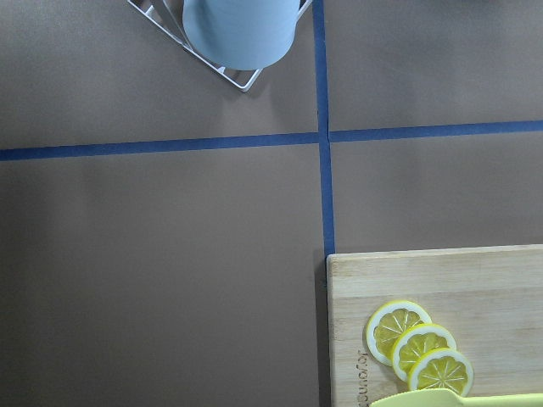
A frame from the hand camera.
The distance between the camera and the spot at (421, 68) comes out to 35.4 centimeters.
Along the camera's viewing axis, the spot at (66, 235) is 35.8 centimeters out.
The spot at (43, 228) lies at a distance from the spot at (494, 74) of about 43.0 centimeters.
The distance between the lens and the spot at (275, 351) is 36.5 centimeters.
The estimated depth of the spot at (388, 265) from the camera is 34.8 centimeters.
Straight-line distance, the spot at (421, 68) to the spot at (66, 235): 35.4 centimeters.
The distance from the spot at (388, 265) to the spot at (142, 114) is 25.6 centimeters.
The spot at (43, 228) has a depth from the camera of 35.7 centimeters.
